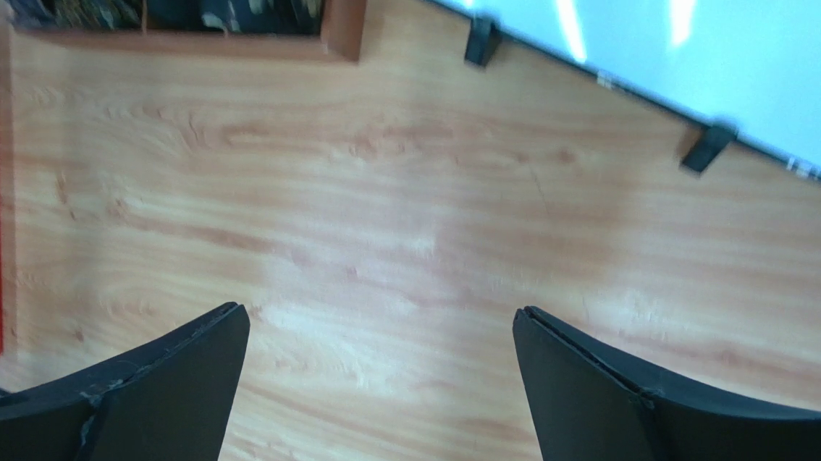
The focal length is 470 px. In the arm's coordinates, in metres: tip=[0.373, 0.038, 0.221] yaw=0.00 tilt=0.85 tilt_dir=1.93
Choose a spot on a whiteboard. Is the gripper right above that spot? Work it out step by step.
Whiteboard: pixel (694, 58)
Spot straight below the gripper: (487, 254)
Error right in the picture: about 0.116 m
Error up in the picture: about 0.113 m
Picture right, in the arm's axes = (cos(yaw), sin(yaw)) = (cos(0.00), sin(0.00)) = (1.000, 0.000)
Picture up, in the arm's axes = (-sin(yaw), cos(yaw)) = (0.000, 1.000)
Move = error right * picture right + error up * picture up = 0.116 * (1.000, 0.000) + 0.113 * (0.000, 1.000) = (0.116, 0.113) m
New position = tip + move = (0.373, 0.038) + (0.116, 0.113) = (0.489, 0.151) m
Length of the move = sqrt(0.116^2 + 0.113^2) = 0.162 m
Lined up (within 0.02 m)? 0.162 >= 0.02, so no
